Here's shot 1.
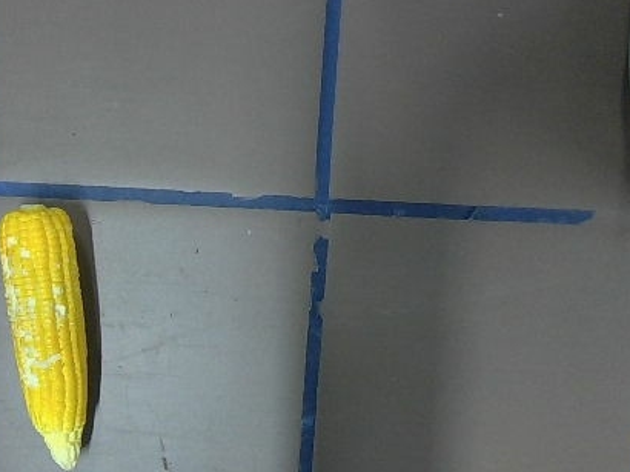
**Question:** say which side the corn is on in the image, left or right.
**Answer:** left

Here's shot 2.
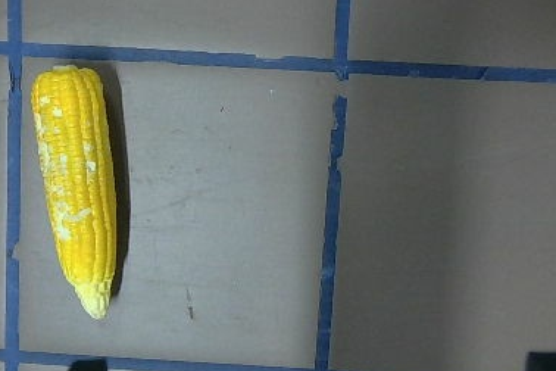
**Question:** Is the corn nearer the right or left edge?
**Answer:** left

